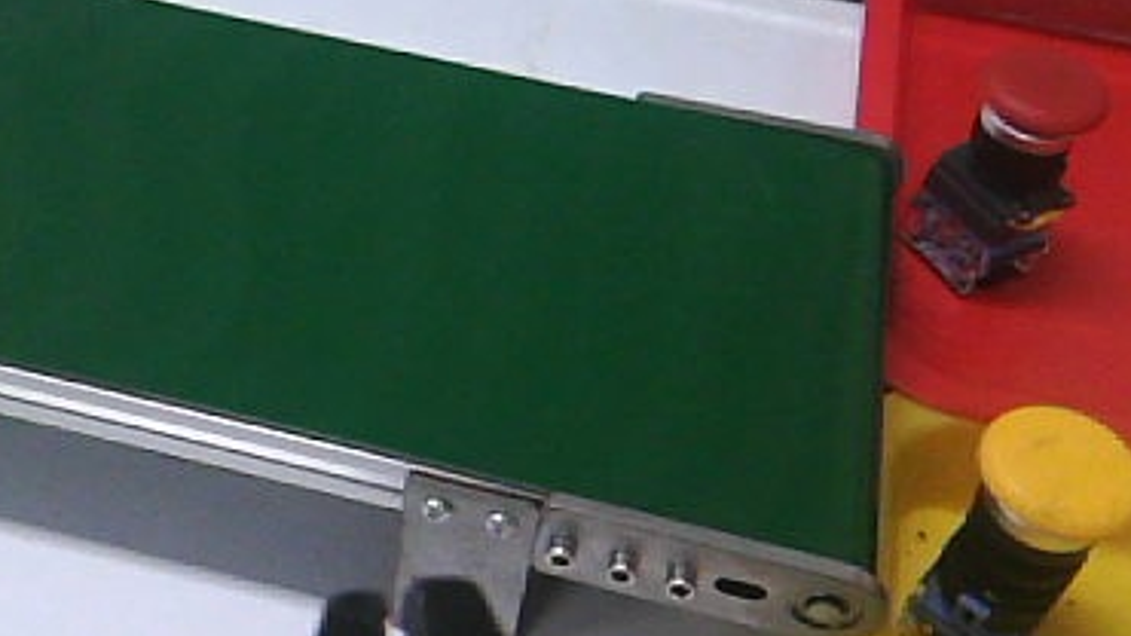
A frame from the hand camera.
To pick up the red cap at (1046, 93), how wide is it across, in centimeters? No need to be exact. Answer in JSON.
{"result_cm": 4}
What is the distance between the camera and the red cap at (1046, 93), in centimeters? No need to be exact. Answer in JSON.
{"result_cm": 45}
